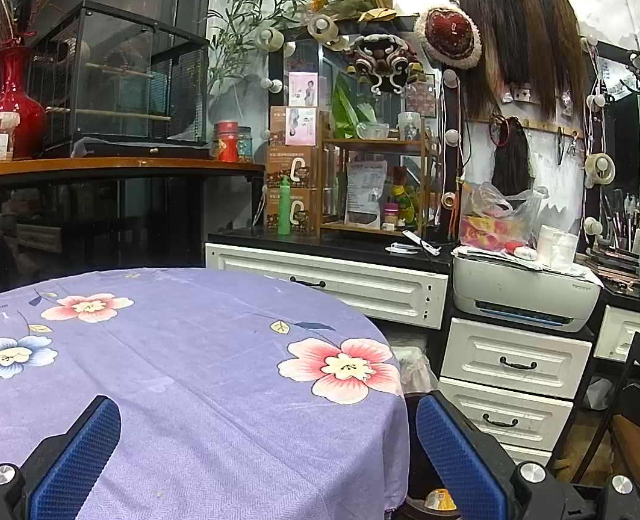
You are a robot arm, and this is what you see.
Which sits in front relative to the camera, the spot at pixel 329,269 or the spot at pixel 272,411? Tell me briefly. The spot at pixel 272,411 is nearer the lens.
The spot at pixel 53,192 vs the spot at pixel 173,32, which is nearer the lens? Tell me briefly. the spot at pixel 173,32
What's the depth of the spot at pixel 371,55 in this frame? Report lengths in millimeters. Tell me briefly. About 1119 mm from the camera.
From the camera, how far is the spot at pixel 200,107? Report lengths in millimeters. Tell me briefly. It's 1451 mm away.
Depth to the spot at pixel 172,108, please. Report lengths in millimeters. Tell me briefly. The camera is 1487 mm from the spot at pixel 172,108.
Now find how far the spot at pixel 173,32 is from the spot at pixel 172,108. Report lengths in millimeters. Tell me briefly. About 449 mm apart.
